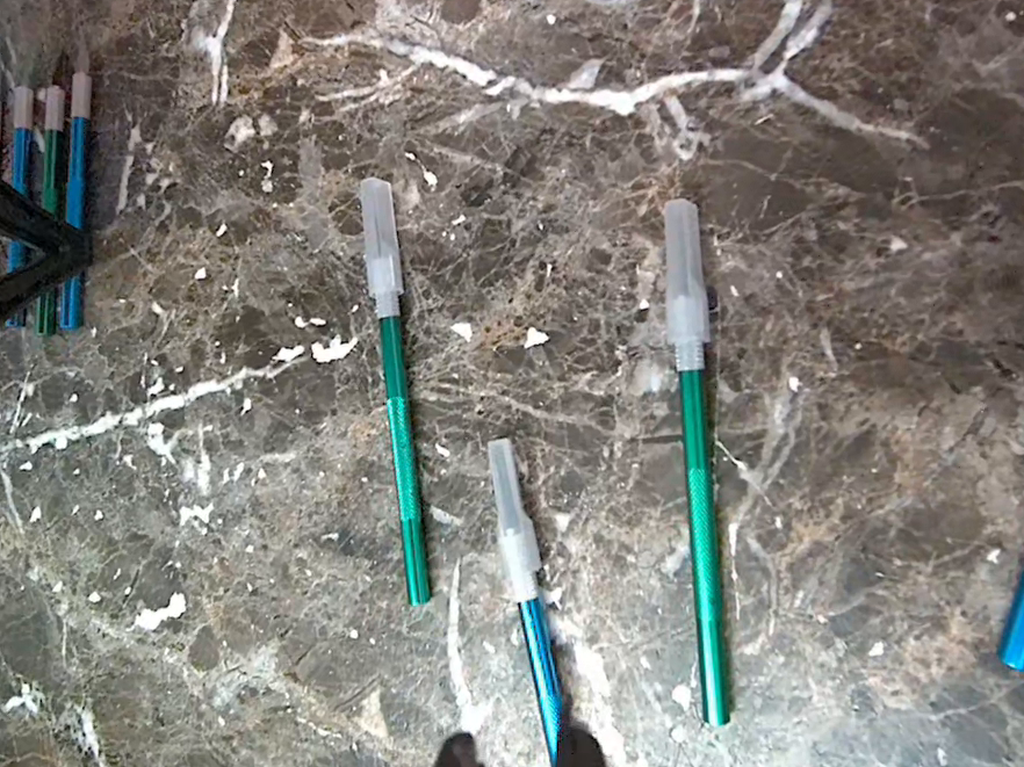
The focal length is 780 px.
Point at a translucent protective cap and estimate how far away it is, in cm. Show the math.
Pixel: (382, 252)
Endpoints: (374, 177), (388, 316)
Size in pixels = sqrt((388 - 374)^2 + (316 - 177)^2) = 140 px
Actual size: about 4.8 cm
Distance from the camera = focal length * actual size / size in pixels = 780 * 4.8 / 140 = 26.7 cm
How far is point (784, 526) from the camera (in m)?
0.22
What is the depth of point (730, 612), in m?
0.23
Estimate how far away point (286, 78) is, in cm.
32.3
